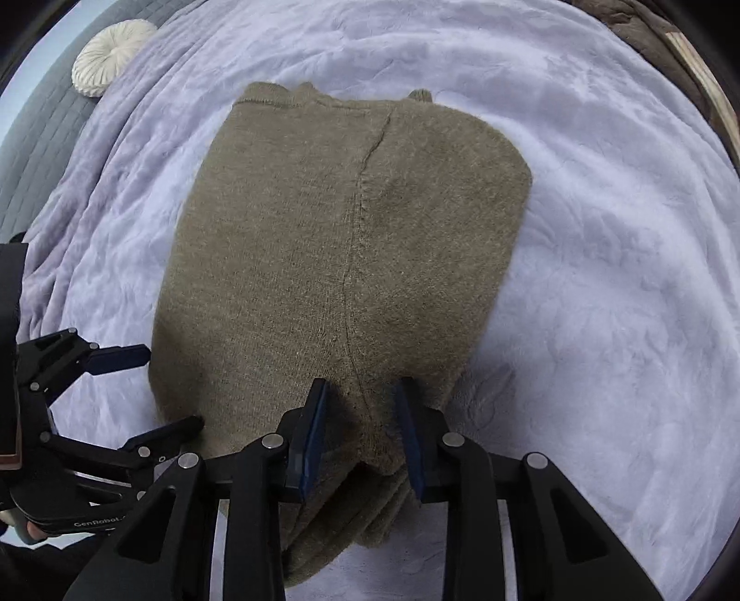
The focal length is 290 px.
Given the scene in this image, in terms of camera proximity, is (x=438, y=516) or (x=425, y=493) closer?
(x=425, y=493)

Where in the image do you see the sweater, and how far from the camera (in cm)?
(324, 259), 14.1 cm

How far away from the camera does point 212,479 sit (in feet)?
0.21

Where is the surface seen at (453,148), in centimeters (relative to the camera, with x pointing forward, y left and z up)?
(13.1, -5.0, 9.2)

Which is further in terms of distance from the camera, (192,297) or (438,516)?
(192,297)

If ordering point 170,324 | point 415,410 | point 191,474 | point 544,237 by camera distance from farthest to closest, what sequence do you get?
point 170,324 > point 544,237 > point 415,410 > point 191,474

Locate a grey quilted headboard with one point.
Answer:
[37, 139]

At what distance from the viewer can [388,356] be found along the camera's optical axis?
0.13m

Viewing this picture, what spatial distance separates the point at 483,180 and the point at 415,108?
0.07m

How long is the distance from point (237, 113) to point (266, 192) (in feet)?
0.36

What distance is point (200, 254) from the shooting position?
17.0 centimetres

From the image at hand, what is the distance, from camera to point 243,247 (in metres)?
0.16

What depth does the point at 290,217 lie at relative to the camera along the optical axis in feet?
0.50

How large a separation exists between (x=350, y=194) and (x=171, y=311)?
0.488ft

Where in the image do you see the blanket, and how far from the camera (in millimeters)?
(601, 278), 106 millimeters

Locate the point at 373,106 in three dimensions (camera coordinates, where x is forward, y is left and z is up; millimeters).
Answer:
(150, -7, 138)

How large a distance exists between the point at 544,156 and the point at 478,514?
6.78 inches

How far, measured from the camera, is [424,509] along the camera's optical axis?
4.83 inches

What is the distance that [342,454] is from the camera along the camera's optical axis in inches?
4.86

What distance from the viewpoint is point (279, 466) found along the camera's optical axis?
0.07 m

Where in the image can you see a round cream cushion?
[114, 56]
